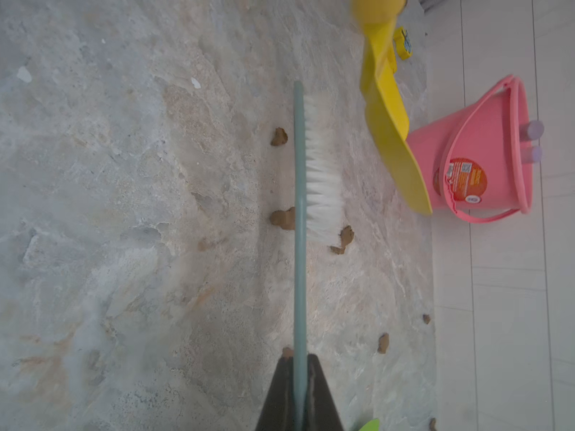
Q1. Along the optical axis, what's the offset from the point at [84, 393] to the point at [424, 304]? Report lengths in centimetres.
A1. The gap is 37.3 cm.

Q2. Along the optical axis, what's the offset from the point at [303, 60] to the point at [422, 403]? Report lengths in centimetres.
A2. The gap is 15.4 cm.

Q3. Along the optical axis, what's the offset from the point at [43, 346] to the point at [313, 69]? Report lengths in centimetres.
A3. The gap is 19.6 cm.

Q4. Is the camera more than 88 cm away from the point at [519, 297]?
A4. no

